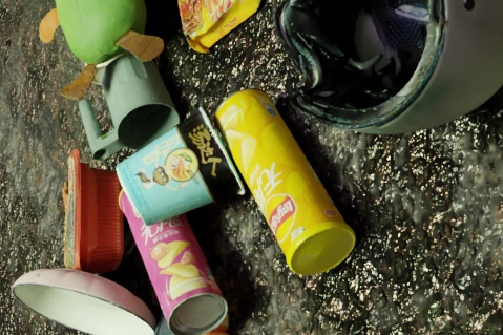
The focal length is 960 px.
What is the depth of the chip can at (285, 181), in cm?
100.1
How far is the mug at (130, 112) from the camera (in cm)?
125.6
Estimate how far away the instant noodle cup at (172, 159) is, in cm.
108.3
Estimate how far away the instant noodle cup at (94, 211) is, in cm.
129.2
